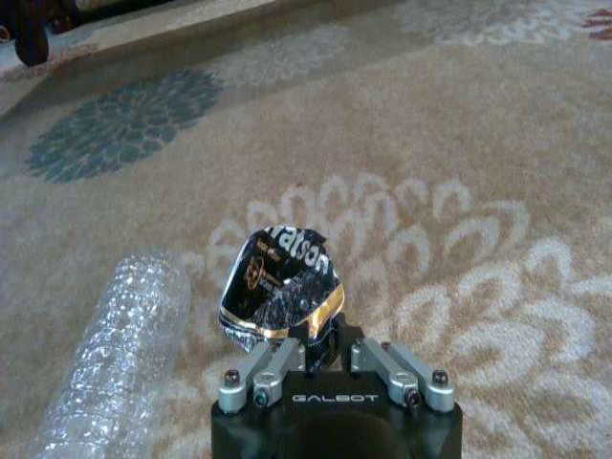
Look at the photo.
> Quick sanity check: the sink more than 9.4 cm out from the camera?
no sink in view
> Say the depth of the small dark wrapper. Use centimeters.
21.9 cm
